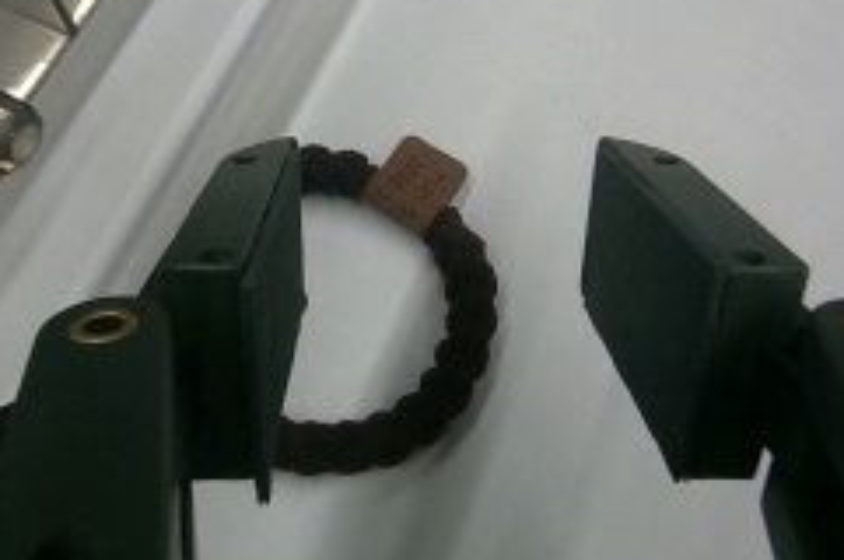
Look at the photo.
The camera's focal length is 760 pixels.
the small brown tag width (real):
1.4cm.
